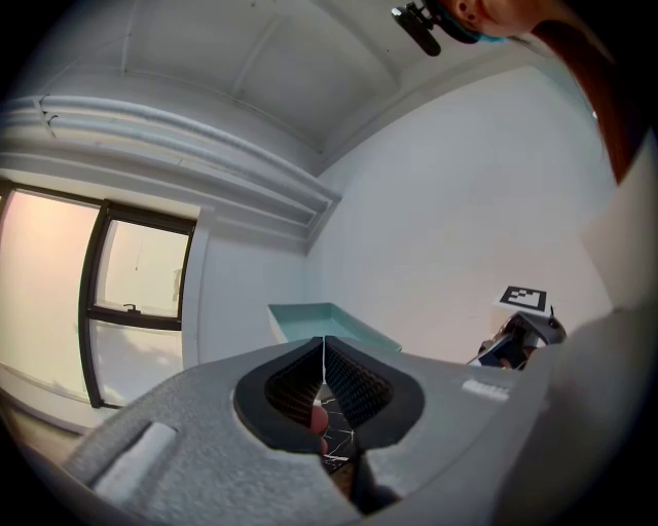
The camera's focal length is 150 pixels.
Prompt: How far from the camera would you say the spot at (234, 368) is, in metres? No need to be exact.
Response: 0.06 m

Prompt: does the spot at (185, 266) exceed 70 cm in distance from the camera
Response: yes

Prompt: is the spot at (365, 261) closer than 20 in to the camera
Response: no

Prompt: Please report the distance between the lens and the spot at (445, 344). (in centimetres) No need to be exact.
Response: 61 cm

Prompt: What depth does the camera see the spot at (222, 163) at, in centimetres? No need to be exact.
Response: 85 cm

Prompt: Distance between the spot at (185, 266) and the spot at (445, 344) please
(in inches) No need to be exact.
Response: 73 in

